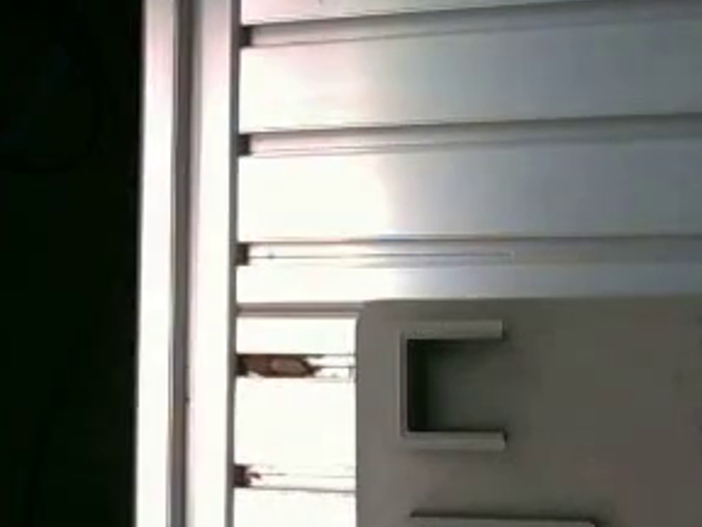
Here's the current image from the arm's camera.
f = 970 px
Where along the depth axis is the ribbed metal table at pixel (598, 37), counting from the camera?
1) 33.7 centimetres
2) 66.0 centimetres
1
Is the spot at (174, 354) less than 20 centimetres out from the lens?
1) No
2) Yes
1
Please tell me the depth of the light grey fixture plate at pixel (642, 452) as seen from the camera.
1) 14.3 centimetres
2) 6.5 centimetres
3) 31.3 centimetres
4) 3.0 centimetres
3
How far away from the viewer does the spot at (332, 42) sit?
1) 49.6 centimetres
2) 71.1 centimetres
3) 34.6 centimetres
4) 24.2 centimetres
3
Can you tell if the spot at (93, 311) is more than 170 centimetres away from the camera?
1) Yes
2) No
2
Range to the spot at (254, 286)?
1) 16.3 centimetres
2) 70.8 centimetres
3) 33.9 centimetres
3
